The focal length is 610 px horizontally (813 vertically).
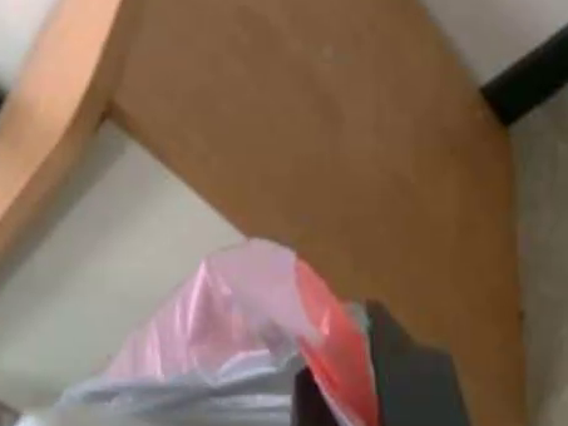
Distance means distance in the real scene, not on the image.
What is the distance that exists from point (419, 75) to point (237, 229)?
0.928ft

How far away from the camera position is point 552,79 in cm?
65.1

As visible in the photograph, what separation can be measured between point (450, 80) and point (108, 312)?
1.255 feet

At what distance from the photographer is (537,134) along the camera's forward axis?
0.661 metres

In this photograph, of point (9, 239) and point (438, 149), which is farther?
point (438, 149)

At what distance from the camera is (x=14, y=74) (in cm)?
80.2

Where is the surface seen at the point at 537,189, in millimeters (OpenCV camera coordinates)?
(272, -19, 633)

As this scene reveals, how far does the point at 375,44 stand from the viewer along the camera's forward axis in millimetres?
541

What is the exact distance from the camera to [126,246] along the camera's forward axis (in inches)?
16.14

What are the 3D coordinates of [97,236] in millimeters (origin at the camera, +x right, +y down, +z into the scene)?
(-121, 12, 408)

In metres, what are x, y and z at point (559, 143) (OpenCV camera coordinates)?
(0.296, -0.056, 0.632)

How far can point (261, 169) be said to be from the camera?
1.291 feet

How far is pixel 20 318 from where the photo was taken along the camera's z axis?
0.490 meters

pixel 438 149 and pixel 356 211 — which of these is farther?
pixel 438 149

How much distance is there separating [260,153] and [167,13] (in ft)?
0.278

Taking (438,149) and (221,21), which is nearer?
(221,21)

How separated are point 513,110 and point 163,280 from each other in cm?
45.0

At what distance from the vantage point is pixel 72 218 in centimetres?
40.0

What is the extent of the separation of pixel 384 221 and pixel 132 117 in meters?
0.214

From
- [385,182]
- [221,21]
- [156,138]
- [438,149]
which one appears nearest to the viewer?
[156,138]

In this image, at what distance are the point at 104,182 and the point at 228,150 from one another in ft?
0.245

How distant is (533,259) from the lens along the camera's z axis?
0.604m

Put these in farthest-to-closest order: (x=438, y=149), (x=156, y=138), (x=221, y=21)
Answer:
(x=438, y=149) → (x=221, y=21) → (x=156, y=138)
